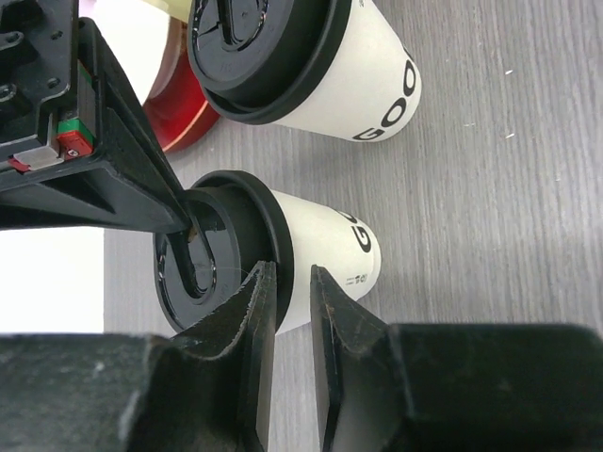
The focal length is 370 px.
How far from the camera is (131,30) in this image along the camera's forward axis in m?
0.408

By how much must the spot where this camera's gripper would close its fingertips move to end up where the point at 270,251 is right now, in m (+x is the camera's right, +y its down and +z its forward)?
(-0.010, -0.008, 0.003)

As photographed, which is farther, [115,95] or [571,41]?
[571,41]

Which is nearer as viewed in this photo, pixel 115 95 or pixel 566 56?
pixel 115 95

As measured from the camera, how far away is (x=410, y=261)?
228mm

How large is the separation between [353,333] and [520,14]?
0.678ft

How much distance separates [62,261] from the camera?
20.72 inches

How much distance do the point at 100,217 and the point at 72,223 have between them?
0.010 metres

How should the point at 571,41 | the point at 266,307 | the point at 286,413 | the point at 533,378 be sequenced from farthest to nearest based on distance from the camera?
the point at 286,413 → the point at 571,41 → the point at 266,307 → the point at 533,378

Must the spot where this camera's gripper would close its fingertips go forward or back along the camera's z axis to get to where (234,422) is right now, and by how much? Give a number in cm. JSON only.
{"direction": "back", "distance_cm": 8.1}

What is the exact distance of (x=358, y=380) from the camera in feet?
0.181

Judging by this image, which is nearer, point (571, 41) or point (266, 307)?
point (266, 307)

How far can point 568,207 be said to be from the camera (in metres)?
0.178

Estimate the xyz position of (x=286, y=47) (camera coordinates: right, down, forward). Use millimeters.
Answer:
(-6, -68, 139)

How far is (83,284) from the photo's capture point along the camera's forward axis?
54.3 cm

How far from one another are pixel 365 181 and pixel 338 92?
3.61 inches

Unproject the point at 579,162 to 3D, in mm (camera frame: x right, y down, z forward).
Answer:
(133, -31, 175)

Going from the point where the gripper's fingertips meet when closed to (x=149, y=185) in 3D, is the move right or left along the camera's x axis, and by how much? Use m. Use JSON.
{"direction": "left", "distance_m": 0.053}

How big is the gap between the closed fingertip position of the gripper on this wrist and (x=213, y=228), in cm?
4.0

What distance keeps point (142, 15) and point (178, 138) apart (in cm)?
15.4

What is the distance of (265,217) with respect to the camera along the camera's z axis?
153 millimetres

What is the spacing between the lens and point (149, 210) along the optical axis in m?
0.151

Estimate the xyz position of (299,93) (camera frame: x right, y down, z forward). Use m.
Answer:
(-0.001, -0.054, 0.150)

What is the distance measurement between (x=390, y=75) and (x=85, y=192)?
0.496 feet

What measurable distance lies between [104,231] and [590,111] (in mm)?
548

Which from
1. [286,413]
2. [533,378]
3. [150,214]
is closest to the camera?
[533,378]

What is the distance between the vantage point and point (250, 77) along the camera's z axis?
146 mm
